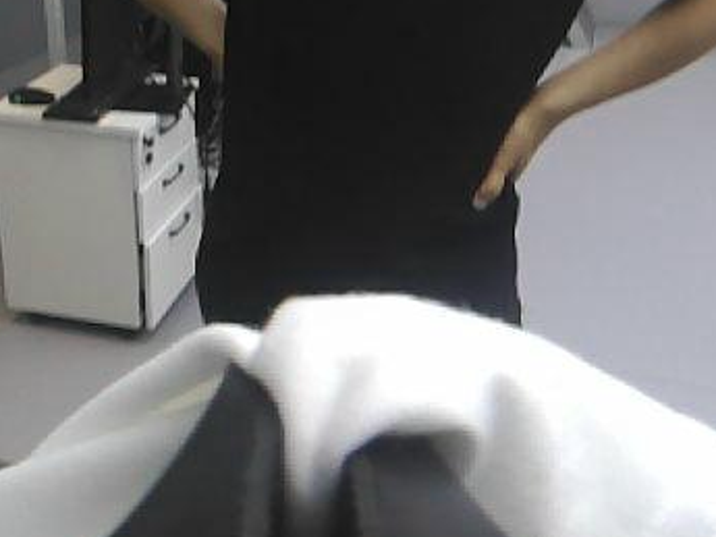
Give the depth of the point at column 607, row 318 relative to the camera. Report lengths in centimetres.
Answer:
I'd say 272.4 cm.
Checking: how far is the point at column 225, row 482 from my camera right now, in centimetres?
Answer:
Depth: 9.0 cm.
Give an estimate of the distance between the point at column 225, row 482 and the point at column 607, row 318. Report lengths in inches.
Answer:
That's roughly 106.9 in.
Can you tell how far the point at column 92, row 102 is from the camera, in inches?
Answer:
Depth: 103.9 in.
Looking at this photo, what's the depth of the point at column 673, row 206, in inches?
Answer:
132.0 in, roughly.
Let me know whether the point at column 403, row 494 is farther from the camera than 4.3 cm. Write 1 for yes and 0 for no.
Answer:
1
